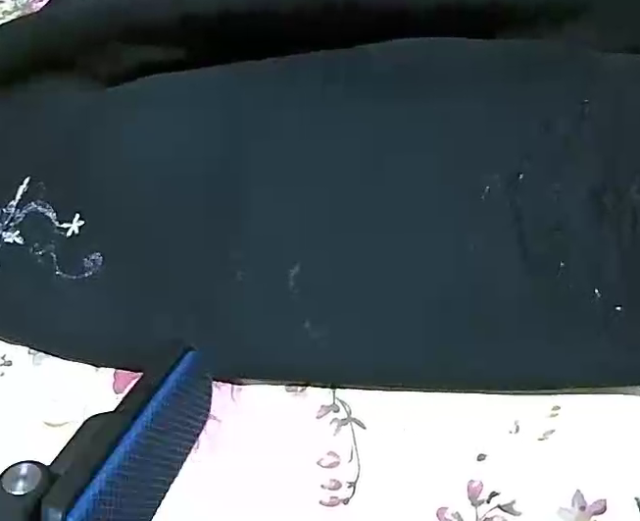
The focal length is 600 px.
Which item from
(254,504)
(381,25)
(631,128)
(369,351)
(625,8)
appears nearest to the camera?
(254,504)

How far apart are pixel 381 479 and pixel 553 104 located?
0.184 meters

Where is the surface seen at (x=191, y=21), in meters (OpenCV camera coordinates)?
(-0.085, -0.143, 0.350)

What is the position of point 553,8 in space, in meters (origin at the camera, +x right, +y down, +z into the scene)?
(0.121, -0.133, 0.283)

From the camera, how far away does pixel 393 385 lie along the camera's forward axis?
200 mm

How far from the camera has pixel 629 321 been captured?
0.612ft

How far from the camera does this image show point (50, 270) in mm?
280

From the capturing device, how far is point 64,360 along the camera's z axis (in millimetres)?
252

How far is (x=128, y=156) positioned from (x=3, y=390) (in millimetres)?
141

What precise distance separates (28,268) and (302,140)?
15.6cm

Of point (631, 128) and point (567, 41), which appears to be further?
point (567, 41)

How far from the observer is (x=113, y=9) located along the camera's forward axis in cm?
37.1

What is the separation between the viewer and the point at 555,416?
0.589ft

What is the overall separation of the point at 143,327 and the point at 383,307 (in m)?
0.101

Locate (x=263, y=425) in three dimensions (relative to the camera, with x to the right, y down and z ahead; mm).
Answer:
(-21, 57, 205)

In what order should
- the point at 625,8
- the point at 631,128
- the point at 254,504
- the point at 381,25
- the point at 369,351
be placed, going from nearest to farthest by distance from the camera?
the point at 254,504
the point at 369,351
the point at 631,128
the point at 625,8
the point at 381,25

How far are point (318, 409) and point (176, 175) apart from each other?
148mm

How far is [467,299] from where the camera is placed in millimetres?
212

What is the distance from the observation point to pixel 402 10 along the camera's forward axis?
1.016 ft

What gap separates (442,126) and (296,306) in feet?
0.358

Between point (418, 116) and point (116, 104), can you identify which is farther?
point (116, 104)

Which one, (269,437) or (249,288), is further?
(249,288)

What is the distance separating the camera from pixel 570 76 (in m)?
0.268
